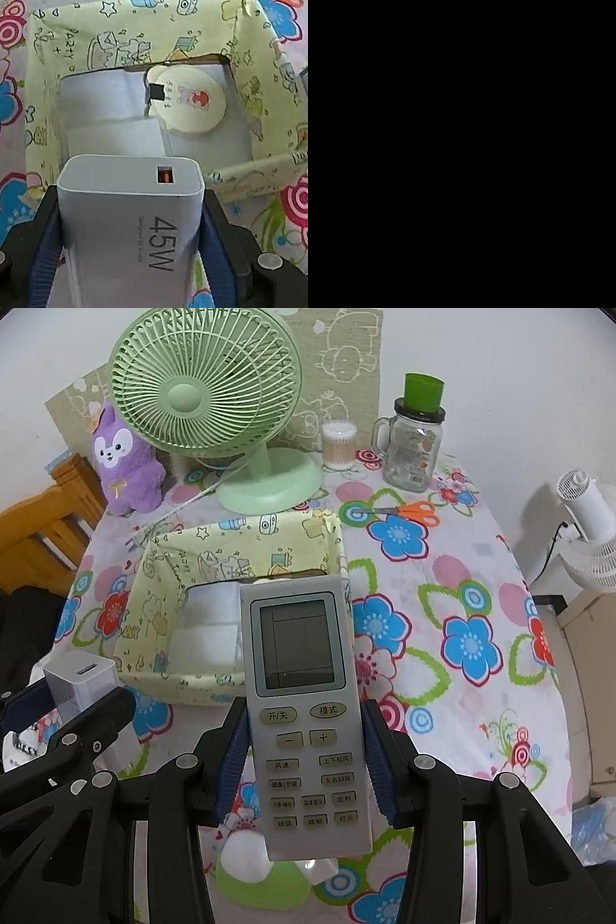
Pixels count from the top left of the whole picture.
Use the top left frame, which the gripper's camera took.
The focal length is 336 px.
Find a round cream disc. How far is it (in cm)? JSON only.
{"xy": [188, 101], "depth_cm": 30.8}
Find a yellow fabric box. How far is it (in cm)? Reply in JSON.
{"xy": [69, 44], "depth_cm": 28.5}
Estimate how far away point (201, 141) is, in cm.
29.8
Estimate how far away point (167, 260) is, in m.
0.102
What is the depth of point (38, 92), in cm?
22.4
